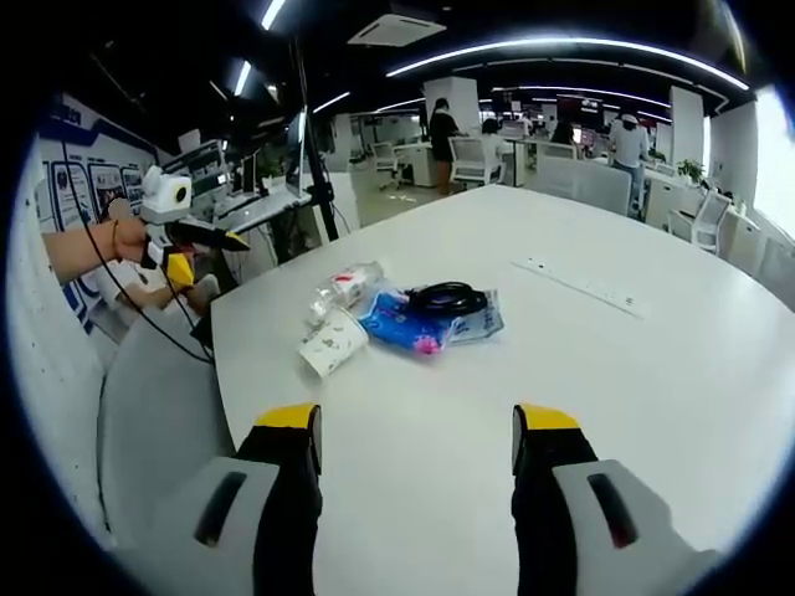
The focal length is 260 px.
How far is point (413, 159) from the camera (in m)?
4.272
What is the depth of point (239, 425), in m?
0.258
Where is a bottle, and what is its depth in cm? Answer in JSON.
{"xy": [343, 288], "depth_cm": 41.9}
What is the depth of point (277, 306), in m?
0.483
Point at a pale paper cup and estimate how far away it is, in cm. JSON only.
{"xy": [340, 335], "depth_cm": 31.8}
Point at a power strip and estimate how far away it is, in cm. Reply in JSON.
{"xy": [614, 298], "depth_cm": 37.3}
